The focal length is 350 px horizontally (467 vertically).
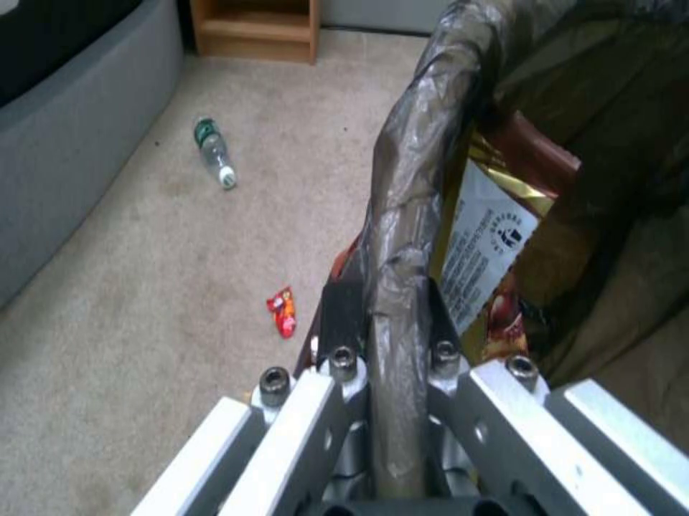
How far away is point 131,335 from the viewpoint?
1.864 ft

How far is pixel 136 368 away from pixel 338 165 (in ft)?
1.855

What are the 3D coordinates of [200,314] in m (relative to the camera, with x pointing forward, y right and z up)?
(0.603, -0.247, -0.067)

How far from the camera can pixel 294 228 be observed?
0.752m

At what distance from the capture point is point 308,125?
1020 millimetres

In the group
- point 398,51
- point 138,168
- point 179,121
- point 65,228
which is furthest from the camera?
point 398,51

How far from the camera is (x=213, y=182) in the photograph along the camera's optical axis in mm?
829

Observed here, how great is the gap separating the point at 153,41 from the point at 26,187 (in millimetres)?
484

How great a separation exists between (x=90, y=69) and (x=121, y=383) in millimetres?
487

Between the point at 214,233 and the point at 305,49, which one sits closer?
the point at 214,233

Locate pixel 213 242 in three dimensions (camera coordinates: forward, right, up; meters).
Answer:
(0.709, -0.264, 0.029)

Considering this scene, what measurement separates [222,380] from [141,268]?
0.257m

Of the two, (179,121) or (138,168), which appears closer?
(138,168)

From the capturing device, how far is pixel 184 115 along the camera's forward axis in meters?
0.995

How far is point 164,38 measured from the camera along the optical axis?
98.5cm

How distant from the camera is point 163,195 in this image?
78.2cm

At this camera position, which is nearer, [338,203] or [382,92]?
[338,203]

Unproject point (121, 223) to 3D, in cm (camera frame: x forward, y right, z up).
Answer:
(71.9, -45.7, 5.9)

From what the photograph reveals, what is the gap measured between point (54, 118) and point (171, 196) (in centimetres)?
22.3

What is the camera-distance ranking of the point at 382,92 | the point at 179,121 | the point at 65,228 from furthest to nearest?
1. the point at 382,92
2. the point at 179,121
3. the point at 65,228

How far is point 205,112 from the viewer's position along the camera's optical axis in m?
1.018

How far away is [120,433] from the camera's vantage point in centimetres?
47.7

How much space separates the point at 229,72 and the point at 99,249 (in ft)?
2.324
